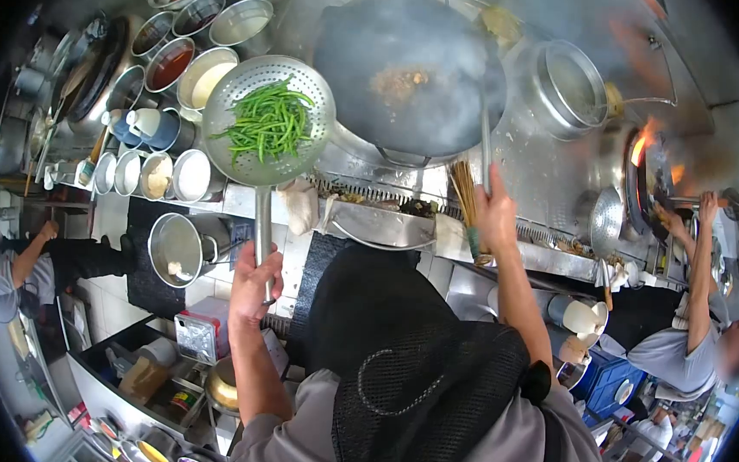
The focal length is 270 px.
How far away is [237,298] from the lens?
352 millimetres

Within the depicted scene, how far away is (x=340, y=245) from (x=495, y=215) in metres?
1.057

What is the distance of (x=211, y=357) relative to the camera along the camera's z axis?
1.038 metres

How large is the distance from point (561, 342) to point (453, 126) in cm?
66.4

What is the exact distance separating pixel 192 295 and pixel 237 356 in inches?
53.09

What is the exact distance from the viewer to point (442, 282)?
4.445 feet

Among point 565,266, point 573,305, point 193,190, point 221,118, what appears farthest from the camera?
point 565,266

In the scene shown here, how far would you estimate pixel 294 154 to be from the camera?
466 millimetres

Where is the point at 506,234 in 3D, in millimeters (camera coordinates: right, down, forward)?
(229, 5, 401)

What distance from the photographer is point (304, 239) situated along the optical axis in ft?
4.689

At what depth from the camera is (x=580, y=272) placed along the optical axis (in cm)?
71.9

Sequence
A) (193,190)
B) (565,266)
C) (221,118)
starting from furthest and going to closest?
(565,266) > (193,190) > (221,118)

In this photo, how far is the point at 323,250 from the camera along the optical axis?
55.04 inches

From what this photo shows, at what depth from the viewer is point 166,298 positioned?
4.345 feet

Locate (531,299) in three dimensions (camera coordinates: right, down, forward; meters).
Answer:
(0.261, 0.110, 0.361)

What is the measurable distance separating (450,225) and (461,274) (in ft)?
2.260

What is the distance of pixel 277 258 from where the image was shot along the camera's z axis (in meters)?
0.396

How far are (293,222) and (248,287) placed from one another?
0.795ft

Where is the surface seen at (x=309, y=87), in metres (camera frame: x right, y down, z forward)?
(-0.111, -0.265, 0.430)

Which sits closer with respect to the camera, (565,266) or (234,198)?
(234,198)

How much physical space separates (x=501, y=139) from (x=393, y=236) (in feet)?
1.520

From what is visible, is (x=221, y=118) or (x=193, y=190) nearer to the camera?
(x=221, y=118)

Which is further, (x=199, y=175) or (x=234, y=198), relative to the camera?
(x=234, y=198)
